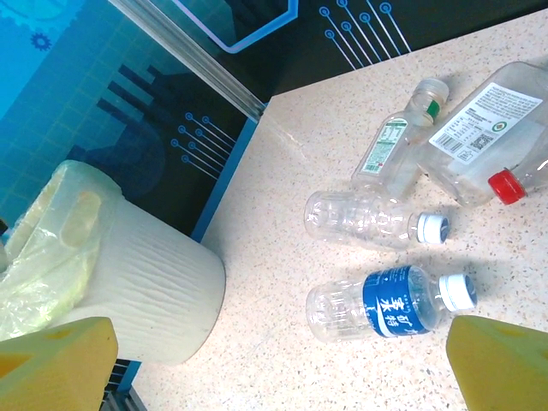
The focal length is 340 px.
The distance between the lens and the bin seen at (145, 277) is 0.47 metres.
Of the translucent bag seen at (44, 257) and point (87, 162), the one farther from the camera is point (87, 162).
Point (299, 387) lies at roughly 0.39 metres from the camera.
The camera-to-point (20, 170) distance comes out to 0.59 metres.
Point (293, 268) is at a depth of 0.49 metres.
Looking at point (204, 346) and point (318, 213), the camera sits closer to point (318, 213).
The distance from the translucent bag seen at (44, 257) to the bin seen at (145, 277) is 0.13 metres.
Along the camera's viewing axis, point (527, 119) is 0.30 metres out.
